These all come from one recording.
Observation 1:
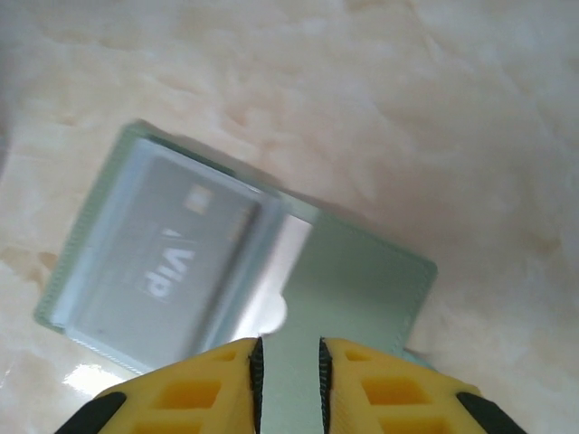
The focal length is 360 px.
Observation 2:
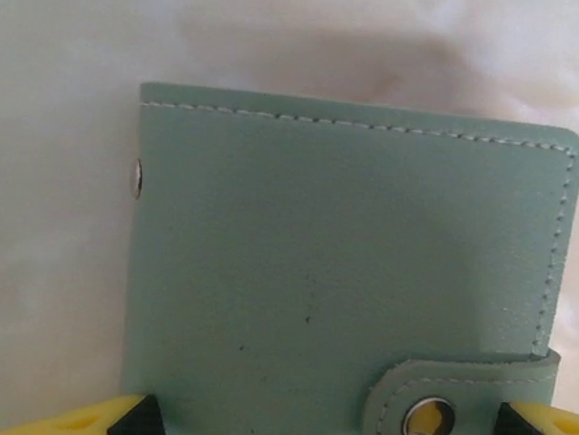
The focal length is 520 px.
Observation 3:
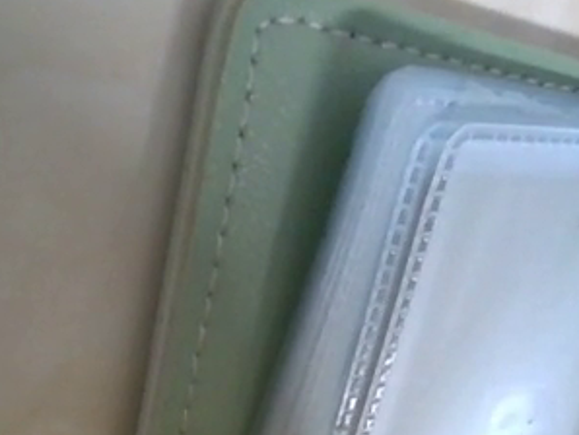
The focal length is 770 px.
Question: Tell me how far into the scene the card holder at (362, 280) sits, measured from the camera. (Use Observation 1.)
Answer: About 156 millimeters.

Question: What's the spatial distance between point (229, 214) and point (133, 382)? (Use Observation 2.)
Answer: About 35 millimeters.

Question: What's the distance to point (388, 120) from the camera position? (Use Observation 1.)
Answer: About 166 millimeters.

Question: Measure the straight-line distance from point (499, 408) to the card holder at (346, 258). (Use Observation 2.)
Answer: About 39 millimeters.

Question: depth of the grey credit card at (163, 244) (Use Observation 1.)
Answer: About 157 millimeters.

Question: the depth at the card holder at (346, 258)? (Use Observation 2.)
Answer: About 84 millimeters.

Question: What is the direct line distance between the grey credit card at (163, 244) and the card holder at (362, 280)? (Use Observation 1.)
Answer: About 89 millimeters.

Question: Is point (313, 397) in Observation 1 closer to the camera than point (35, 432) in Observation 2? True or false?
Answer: False.

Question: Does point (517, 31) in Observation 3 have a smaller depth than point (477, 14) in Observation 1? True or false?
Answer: True.

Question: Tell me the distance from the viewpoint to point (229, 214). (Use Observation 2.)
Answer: About 82 millimeters.

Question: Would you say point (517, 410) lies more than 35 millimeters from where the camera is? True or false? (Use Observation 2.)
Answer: True.

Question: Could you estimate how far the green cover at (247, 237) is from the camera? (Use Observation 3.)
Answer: About 74 millimeters.

